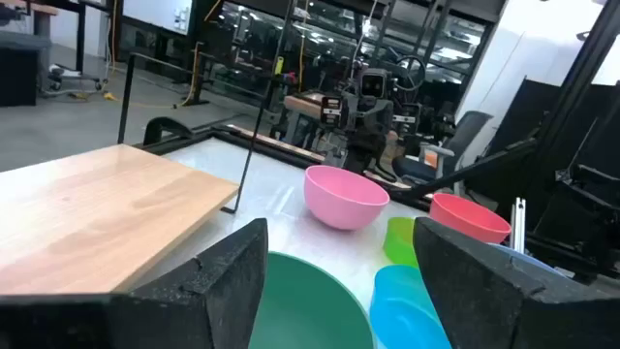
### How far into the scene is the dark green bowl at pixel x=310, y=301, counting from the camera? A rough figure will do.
Approx. 290 mm.

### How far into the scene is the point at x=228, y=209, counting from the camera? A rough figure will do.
Approx. 466 mm.

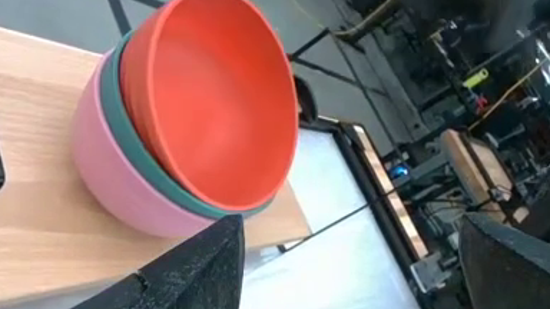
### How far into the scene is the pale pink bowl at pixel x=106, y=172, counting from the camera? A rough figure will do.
Approx. 238 mm.

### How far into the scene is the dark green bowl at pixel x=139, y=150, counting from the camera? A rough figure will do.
Approx. 222 mm.

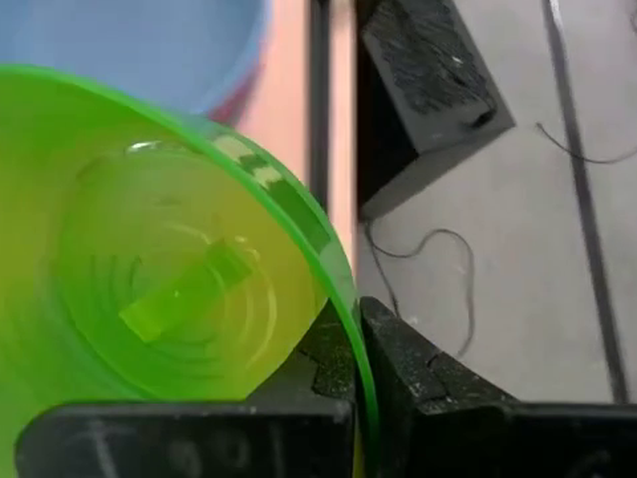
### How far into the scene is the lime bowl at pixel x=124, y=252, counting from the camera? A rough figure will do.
Approx. 132 mm.

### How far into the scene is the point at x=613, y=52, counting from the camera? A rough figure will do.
Approx. 2094 mm.

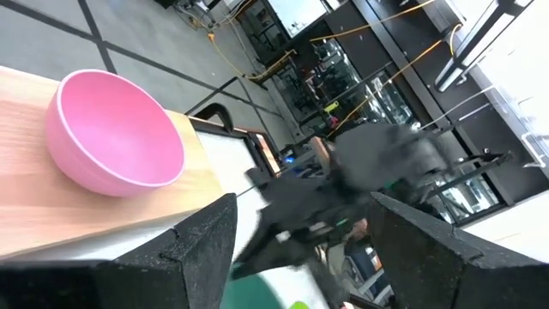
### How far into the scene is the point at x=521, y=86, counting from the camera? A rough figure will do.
Approx. 3260 mm.

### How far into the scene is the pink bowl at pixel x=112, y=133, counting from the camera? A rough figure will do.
Approx. 338 mm.

